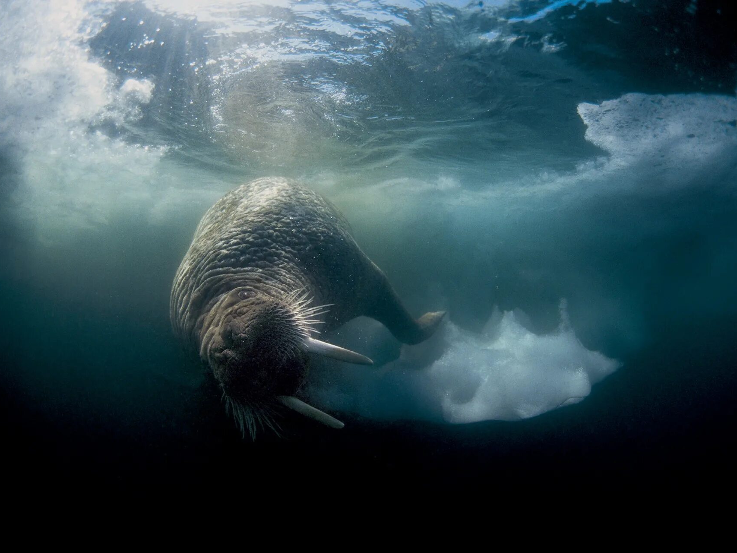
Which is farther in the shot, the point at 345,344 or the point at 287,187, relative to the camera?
the point at 345,344

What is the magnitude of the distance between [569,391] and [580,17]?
27.6ft

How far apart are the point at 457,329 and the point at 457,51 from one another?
736 cm

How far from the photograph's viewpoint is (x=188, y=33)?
6471mm

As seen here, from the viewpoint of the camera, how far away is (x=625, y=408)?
9356 mm

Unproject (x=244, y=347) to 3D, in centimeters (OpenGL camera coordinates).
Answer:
(-92, -52, -259)

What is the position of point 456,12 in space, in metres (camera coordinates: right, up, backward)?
(1.43, 4.31, -5.75)

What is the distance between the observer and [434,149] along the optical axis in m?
12.3

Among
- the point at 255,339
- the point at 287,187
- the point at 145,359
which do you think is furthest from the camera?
the point at 145,359

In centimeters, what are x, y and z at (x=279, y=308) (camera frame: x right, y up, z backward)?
(-71, -25, -279)

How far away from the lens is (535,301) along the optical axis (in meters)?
12.8

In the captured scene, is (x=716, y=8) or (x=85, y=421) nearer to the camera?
(x=716, y=8)

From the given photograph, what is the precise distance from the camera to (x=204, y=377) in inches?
185

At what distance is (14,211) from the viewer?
759 inches

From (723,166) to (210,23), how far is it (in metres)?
16.8

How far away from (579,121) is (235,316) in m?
10.8

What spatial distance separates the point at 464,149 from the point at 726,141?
768 centimetres

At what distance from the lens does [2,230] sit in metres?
22.7

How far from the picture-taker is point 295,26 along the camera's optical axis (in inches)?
242

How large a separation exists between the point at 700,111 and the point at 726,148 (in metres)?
3.78

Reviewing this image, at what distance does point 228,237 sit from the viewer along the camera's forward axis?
14.5 feet

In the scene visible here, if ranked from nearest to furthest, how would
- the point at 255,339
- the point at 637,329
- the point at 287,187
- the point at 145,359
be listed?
the point at 255,339 < the point at 287,187 < the point at 145,359 < the point at 637,329

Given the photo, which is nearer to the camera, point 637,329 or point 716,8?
point 716,8
